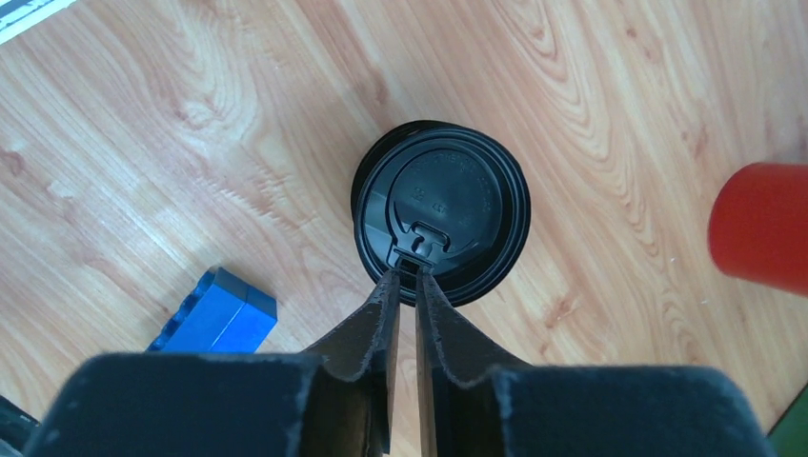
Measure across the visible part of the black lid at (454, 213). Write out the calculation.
Physical size: about 9.0 cm
Edges: (353, 213), (529, 213)
Size in pixels = 529 - 353 = 176 px
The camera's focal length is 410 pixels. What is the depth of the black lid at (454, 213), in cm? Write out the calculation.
Depth = focal length * physical size / size in pixels = 410 * 9.0 / 176 = 21.0 cm
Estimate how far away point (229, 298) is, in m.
0.208
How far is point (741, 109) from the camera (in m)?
0.341
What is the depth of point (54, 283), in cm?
20.9
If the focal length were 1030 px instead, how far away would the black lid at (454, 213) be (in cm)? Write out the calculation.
Depth = focal length * physical size / size in pixels = 1030 * 9.0 / 176 = 52.7 cm
